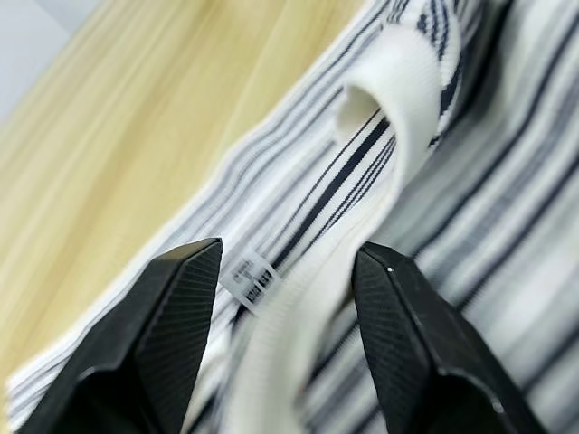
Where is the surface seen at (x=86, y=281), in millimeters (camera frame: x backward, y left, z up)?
(-168, 126, -31)

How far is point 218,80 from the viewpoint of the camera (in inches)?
8.01

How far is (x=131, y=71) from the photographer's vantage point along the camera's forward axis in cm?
30.9

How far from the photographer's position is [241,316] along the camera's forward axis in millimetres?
105

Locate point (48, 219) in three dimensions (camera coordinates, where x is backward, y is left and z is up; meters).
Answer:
(-0.233, 0.207, 0.011)

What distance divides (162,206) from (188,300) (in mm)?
113

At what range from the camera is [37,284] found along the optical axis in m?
0.194

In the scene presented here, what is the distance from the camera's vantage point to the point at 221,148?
0.537ft

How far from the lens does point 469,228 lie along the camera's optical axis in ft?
0.283

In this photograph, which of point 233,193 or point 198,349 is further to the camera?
point 233,193

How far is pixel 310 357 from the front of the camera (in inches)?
3.24

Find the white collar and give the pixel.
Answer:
[398,100]

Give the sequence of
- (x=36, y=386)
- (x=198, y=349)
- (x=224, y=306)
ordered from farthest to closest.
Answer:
(x=36, y=386) > (x=224, y=306) > (x=198, y=349)

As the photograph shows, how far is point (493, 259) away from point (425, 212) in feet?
0.079

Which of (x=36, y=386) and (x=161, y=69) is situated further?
(x=161, y=69)

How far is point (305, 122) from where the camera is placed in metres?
0.142

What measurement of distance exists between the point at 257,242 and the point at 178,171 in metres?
0.089

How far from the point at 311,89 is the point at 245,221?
0.084 m
